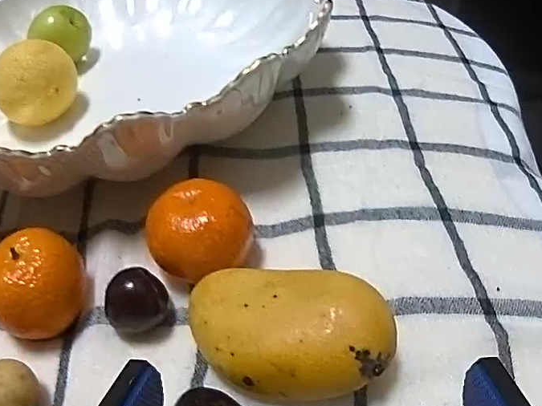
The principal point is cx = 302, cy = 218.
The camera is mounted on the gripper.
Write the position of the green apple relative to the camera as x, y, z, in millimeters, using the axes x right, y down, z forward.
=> (-172, -142, 287)
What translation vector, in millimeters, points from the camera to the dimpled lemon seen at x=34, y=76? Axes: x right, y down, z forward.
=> (-159, -89, 241)
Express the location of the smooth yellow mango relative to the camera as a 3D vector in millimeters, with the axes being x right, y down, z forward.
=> (-11, 33, 159)
